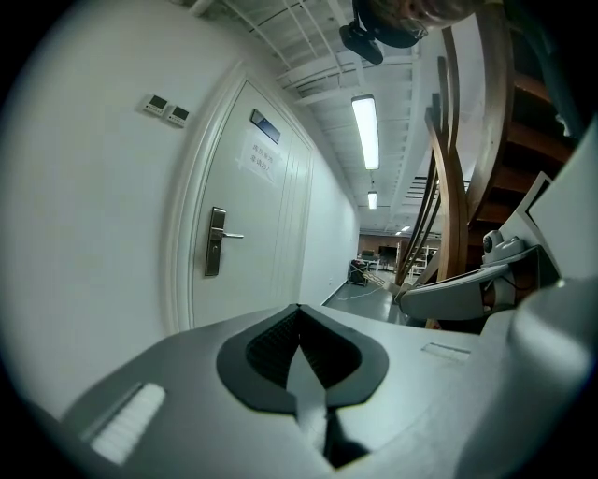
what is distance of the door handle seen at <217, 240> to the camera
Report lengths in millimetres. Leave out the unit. 614
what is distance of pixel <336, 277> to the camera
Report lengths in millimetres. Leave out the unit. 2607
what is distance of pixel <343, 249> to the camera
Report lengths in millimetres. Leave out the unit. 2826
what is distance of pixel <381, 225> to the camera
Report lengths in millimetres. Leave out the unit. 3508
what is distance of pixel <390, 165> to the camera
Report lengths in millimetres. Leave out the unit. 1982
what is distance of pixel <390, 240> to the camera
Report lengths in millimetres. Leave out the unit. 3699
